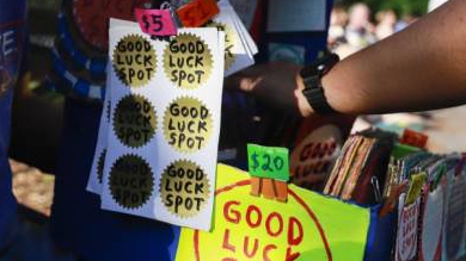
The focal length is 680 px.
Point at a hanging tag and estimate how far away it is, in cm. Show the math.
Pixel: (269, 172)
Endpoints: (261, 145), (276, 199)
Apparent size = sqrt((276 - 261)^2 + (199 - 145)^2) = 56 px
Actual size ≈ 4.3 cm
Distance = focal length * actual size / apparent size = 680 * 4.3 / 56 = 52.2 cm
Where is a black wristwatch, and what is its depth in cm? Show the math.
Pixel: (314, 82)
Endpoints: (316, 112), (320, 57)
Apparent size = sqrt((320 - 316)^2 + (112 - 57)^2) = 55 px
Actual size ≈ 4.7 cm
Distance = focal length * actual size / apparent size = 680 * 4.7 / 55 = 58.1 cm
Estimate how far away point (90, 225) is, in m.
0.64
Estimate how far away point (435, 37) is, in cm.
50.5
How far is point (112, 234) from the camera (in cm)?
61.9
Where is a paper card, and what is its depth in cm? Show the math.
Pixel: (164, 125)
Endpoints: (161, 221), (166, 42)
Apparent size = sqrt((166 - 161)^2 + (221 - 42)^2) = 179 px
Actual size ≈ 14.9 cm
Distance = focal length * actual size / apparent size = 680 * 14.9 / 179 = 56.6 cm
